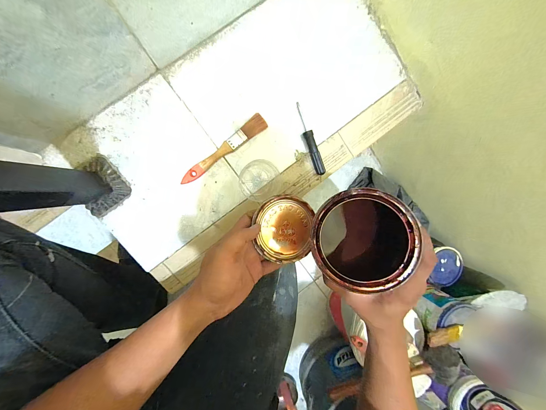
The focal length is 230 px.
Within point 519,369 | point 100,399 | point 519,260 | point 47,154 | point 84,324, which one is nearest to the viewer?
point 100,399

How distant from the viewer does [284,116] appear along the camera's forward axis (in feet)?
1.419

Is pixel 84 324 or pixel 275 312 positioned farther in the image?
pixel 275 312

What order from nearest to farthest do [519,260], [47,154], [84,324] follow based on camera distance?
[84,324], [47,154], [519,260]

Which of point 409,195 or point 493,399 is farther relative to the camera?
point 409,195

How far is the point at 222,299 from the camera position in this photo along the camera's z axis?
0.283 meters

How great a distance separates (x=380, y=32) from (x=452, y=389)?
773mm

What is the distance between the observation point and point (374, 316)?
291mm

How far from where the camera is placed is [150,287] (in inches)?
21.15

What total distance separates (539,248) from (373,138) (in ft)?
1.406

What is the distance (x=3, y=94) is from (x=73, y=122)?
0.105m

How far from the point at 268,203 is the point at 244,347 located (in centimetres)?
29.8

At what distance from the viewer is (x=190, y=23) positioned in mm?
328

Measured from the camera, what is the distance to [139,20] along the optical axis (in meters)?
0.274

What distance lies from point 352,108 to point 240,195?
0.269 metres

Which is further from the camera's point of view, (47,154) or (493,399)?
(493,399)

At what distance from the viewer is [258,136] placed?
0.416 m

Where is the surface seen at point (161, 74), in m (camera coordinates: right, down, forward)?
(-0.183, -0.213, 0.376)

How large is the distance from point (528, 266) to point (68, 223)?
1.379m

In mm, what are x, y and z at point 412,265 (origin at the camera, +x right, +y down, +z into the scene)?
(139, 60, 229)

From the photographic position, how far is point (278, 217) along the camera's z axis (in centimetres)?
35.0

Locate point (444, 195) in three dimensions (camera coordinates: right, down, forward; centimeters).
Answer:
(44.4, -2.5, 59.7)

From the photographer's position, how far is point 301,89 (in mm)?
435
